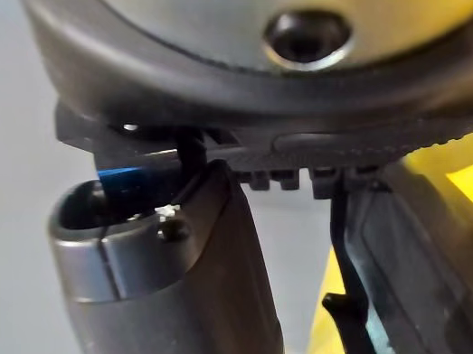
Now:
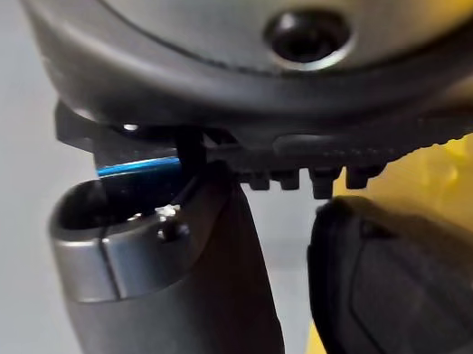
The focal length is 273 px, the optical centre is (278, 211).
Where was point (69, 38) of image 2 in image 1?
on the gripper
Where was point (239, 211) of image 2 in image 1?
on the gripper
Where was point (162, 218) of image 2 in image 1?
on the gripper
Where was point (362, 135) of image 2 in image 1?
on the gripper
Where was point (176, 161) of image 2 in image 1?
on the gripper
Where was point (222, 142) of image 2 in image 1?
on the gripper
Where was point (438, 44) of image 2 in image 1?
on the gripper
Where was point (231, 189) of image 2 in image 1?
on the gripper
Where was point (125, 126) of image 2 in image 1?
on the gripper
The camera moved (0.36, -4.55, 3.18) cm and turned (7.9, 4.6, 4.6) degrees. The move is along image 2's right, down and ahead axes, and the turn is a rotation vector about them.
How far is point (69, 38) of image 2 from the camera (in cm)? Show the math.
Match in image 1: it moves with the camera, so can't triangulate
Depth by eye ≈ 4.5 cm
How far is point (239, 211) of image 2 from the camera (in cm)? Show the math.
Match in image 1: it moves with the camera, so can't triangulate
Depth by eye ≈ 7.4 cm
